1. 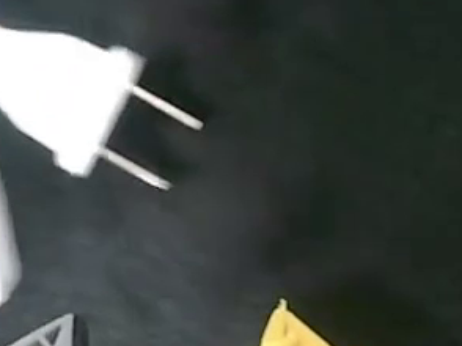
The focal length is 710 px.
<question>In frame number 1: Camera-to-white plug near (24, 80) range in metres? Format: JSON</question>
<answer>{"result_m": 0.126}</answer>
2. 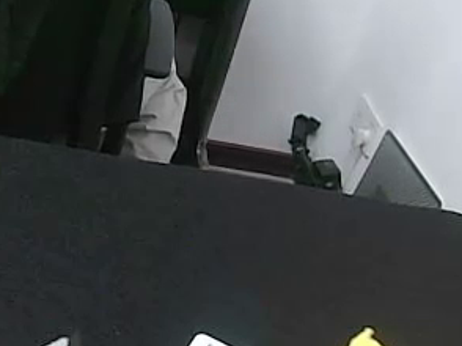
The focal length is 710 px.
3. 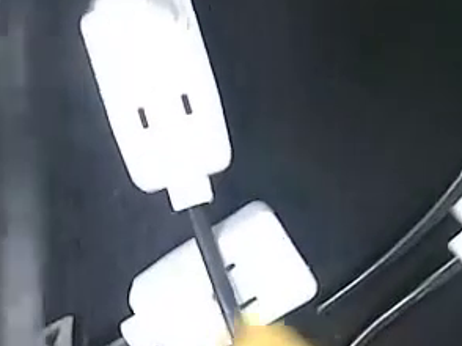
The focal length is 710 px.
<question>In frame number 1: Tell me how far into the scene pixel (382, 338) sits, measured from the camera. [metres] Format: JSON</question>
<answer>{"result_m": 0.148}</answer>
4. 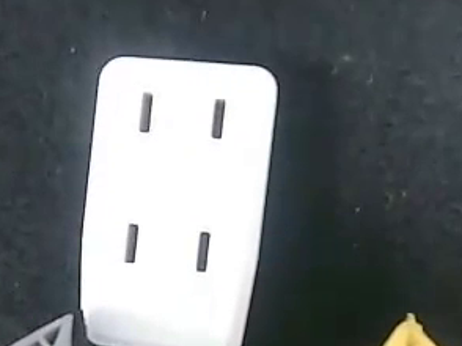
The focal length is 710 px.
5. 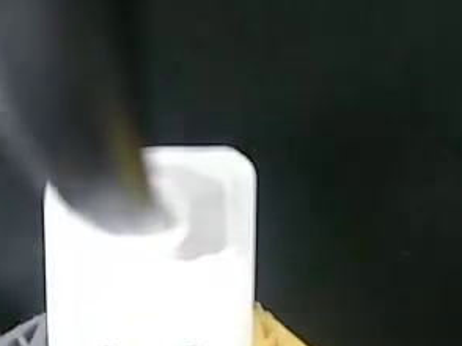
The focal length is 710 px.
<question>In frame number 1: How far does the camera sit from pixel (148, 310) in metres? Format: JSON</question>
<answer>{"result_m": 0.149}</answer>
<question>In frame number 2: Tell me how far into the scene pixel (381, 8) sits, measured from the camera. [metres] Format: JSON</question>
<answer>{"result_m": 1.416}</answer>
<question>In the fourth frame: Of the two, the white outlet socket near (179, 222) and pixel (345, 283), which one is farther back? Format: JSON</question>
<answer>{"result": "pixel (345, 283)"}</answer>
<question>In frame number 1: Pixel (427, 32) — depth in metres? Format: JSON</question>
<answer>{"result_m": 0.140}</answer>
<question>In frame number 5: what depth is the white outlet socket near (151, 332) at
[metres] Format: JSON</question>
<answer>{"result_m": 0.107}</answer>
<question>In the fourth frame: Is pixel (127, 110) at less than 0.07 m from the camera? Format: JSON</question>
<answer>{"result": false}</answer>
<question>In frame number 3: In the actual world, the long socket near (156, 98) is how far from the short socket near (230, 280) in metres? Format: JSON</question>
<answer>{"result_m": 0.055}</answer>
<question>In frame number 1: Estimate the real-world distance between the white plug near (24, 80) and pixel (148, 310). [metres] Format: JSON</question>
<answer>{"result_m": 0.055}</answer>
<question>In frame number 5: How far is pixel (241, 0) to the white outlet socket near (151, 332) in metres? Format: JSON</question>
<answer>{"result_m": 0.070}</answer>
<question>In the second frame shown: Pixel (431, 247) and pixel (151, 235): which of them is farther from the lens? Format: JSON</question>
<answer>{"result": "pixel (431, 247)"}</answer>
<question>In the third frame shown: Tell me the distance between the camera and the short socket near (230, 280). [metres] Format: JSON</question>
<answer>{"result_m": 0.201}</answer>
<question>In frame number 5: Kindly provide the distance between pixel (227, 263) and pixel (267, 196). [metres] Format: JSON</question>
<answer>{"result_m": 0.045}</answer>
